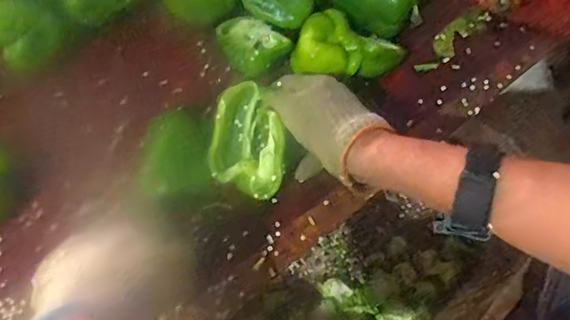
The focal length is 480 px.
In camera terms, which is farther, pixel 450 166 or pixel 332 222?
pixel 332 222

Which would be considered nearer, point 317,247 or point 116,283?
point 116,283

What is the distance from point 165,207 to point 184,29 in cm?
19.0

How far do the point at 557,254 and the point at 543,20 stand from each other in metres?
0.281

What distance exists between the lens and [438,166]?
1.089 ft

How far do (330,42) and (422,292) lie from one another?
423 millimetres

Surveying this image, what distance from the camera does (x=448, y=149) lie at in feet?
1.087

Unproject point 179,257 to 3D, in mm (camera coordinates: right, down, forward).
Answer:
(-93, 85, 425)

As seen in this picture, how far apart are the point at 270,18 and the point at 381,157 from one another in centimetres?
20.9

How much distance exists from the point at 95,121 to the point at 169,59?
9.8 cm

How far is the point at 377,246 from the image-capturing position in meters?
0.742

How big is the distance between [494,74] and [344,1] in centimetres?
16.5

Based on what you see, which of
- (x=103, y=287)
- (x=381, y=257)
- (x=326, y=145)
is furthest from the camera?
(x=381, y=257)

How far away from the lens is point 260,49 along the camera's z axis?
466 mm

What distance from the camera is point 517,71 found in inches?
19.10

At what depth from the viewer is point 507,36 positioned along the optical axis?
492 millimetres

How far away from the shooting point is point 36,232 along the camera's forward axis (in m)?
0.439

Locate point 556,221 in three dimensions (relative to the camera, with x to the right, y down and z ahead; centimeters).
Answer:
(16.6, 3.8, 29.7)

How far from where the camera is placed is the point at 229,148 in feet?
1.446

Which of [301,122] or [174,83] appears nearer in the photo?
[301,122]

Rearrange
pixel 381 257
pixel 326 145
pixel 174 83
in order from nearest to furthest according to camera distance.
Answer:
pixel 326 145 → pixel 174 83 → pixel 381 257

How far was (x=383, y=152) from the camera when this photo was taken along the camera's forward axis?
346mm

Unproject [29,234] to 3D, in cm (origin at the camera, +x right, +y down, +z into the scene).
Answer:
(-23.2, 6.8, 44.1)
